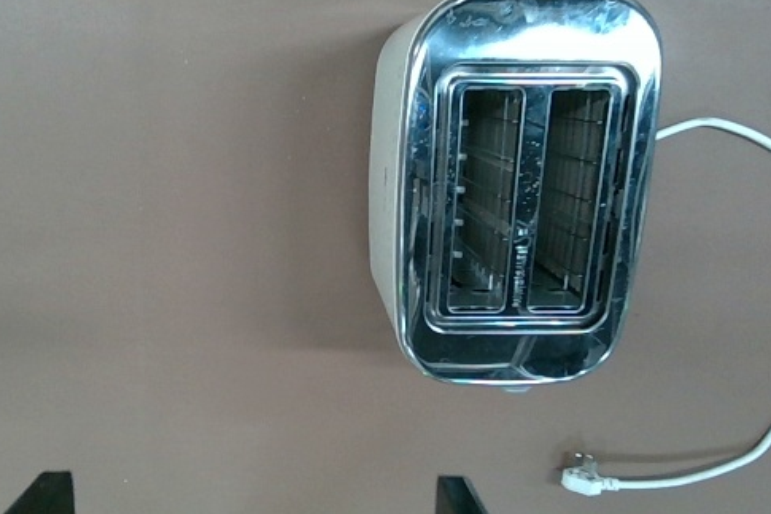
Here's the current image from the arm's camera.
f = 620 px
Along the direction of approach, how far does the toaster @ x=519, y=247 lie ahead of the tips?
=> 0.22 metres
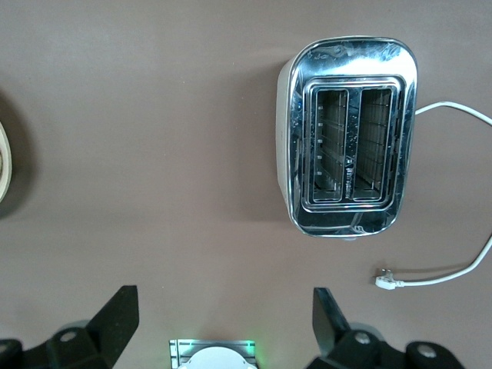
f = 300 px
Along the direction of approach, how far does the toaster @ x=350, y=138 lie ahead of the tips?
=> 0.21 metres
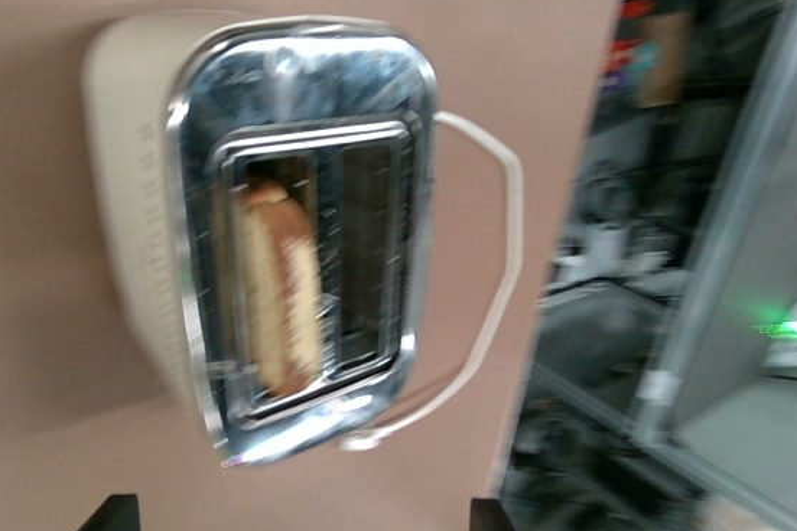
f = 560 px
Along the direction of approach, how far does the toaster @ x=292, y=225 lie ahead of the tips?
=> 0.10 metres
